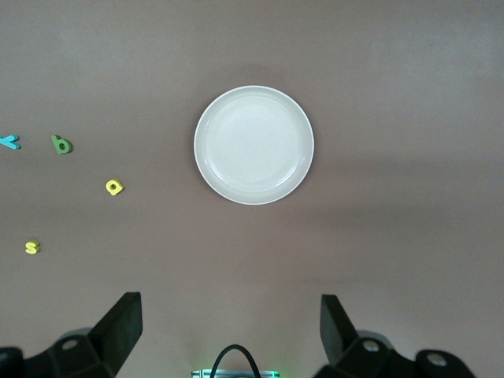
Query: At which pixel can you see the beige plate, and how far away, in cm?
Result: 253,144, 52.2 cm
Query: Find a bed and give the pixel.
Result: No bed in view, so I can't say.
